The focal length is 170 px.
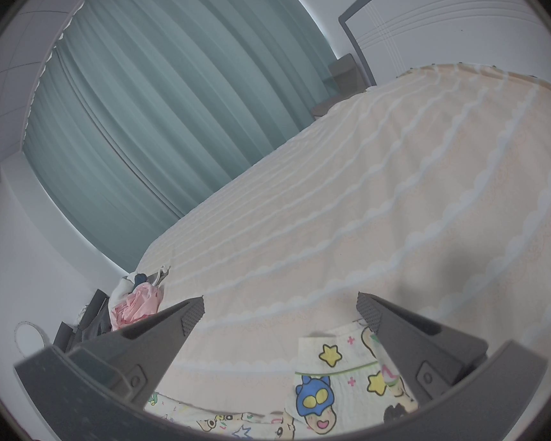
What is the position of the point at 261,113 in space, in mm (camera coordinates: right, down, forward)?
(-97, -717, 990)

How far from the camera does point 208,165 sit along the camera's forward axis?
116.0 centimetres

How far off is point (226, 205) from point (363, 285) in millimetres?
604

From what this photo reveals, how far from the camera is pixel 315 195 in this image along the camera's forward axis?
34.9cm

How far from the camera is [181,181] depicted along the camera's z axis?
3.975 feet

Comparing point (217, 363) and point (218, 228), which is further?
point (218, 228)

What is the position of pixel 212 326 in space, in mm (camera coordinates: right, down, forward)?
(-112, 189, 257)

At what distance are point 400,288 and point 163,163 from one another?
148.8 centimetres

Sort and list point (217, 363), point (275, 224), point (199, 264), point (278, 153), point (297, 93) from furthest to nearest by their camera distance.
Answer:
1. point (297, 93)
2. point (278, 153)
3. point (199, 264)
4. point (275, 224)
5. point (217, 363)

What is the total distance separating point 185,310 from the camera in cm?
7.2

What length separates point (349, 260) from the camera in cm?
19.9

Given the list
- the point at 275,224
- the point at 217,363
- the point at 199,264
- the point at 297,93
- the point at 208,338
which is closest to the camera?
the point at 217,363

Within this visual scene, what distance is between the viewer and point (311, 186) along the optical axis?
0.38 metres

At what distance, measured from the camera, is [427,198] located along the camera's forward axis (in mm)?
160

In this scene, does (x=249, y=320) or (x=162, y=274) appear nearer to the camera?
(x=249, y=320)

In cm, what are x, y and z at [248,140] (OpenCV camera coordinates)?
(-19.2, -56.1, 108.6)

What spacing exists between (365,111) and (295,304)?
444 mm

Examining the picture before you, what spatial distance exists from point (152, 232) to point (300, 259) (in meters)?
1.78

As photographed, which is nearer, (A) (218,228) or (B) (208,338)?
(B) (208,338)

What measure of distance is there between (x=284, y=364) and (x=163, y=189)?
4.935ft

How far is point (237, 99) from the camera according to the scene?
91.4 cm

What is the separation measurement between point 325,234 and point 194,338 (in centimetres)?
30.6

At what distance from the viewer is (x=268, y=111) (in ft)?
3.23
